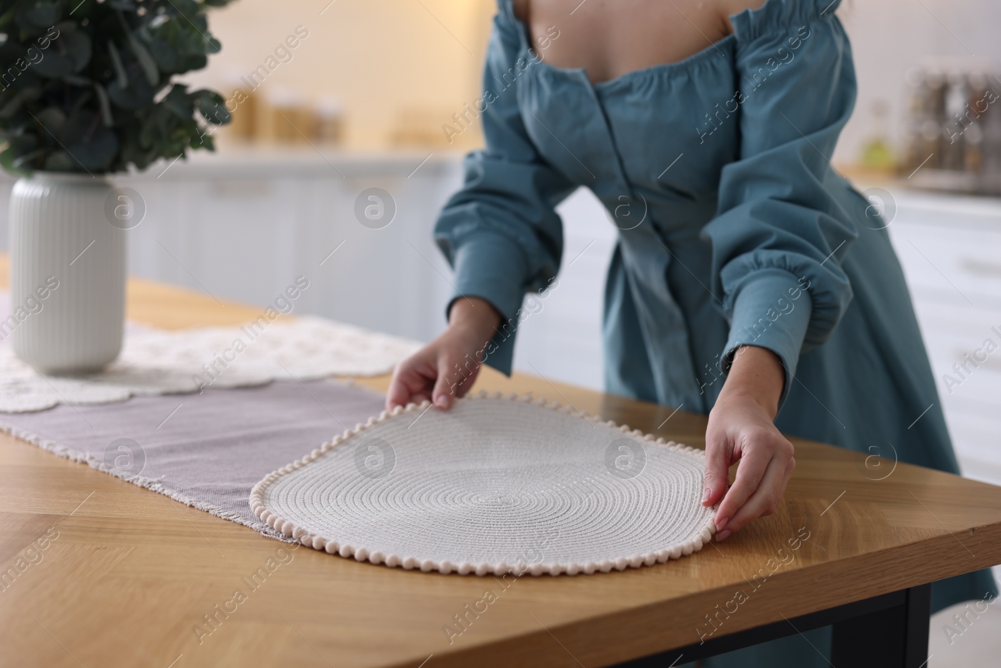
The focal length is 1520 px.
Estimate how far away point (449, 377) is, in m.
1.434
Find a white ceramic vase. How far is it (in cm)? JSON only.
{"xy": [64, 275], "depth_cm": 160.0}
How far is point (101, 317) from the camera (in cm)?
162.7
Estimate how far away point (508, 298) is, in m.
1.544
